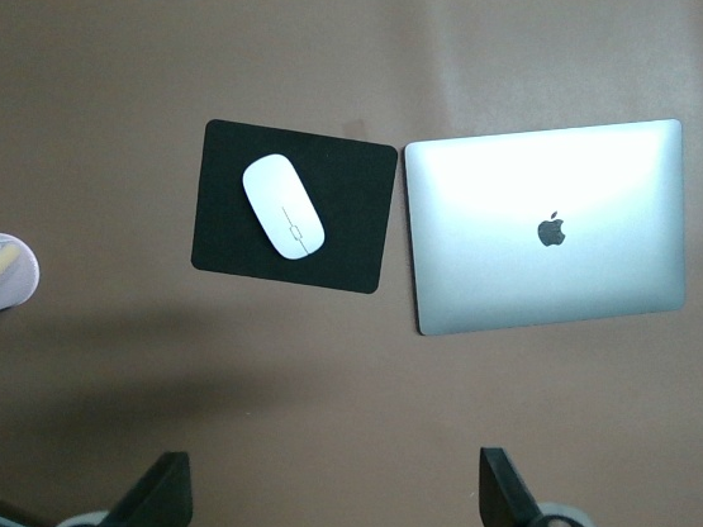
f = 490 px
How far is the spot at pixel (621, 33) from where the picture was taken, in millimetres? It's about 512 mm away.
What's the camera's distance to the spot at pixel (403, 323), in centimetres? Approximately 54.6 cm.
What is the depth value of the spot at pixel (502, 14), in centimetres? Looks like 51.2 cm.
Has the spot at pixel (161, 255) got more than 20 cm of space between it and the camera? yes
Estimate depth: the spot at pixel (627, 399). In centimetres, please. I'd say 55.3 cm.
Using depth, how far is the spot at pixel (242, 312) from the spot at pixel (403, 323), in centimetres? roughly 17.9 cm
